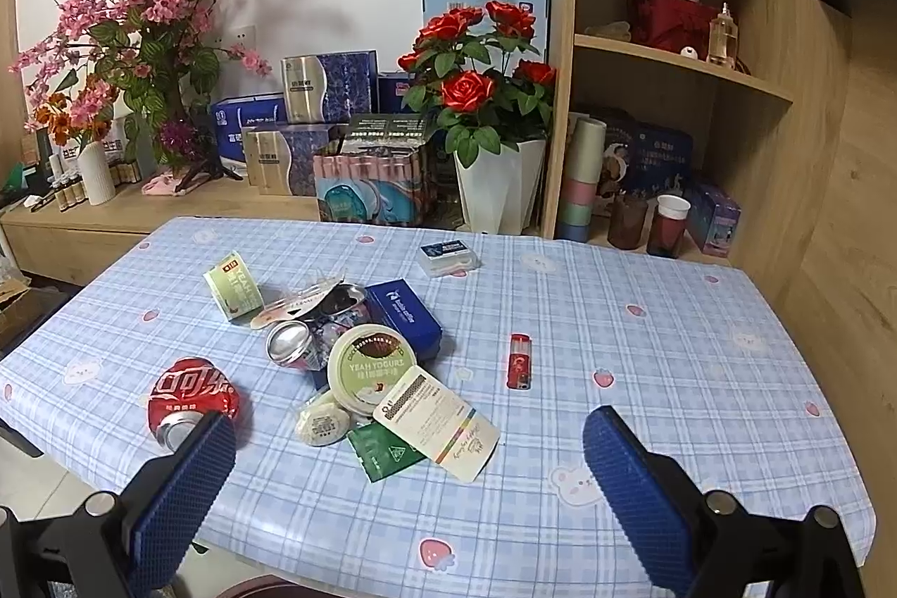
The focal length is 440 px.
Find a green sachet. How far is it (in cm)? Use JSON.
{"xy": [386, 451], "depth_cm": 37.3}
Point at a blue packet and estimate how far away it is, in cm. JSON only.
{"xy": [403, 310], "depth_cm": 49.7}
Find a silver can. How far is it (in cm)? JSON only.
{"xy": [289, 344], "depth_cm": 41.6}
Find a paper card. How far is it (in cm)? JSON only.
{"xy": [434, 423], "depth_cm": 38.4}
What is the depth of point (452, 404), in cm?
40.0
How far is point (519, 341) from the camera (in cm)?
49.9
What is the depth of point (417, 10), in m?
0.871
